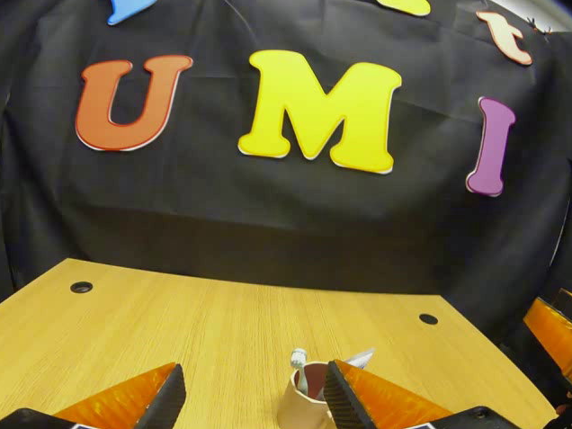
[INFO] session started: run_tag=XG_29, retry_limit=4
Q: What's the distance to the pale wood bench located at (120, 325) from the camera position?
A: about 39.5 centimeters
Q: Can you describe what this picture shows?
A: A gripper with orange pads reaches over a wooden table towards a cup holding a few items, with colorful letters on a black cloth behind.
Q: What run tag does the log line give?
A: The run tag is XG_29.
Q: The cup located at (302, 410) is how far from the pale wood bench located at (120, 325)?
A: about 34.7 centimeters
Q: Can you tell how far the cup located at (302, 410) is from the camera?
A: about 22.6 centimeters
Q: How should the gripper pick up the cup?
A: Grip it gently around the sides and keep it upright so that the things inside don't fall out.
Q: What's the camera's distance to the surface at (240, 326)?
A: about 47.1 centimeters
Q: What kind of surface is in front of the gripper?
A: It is a light wood-grain tabletop.
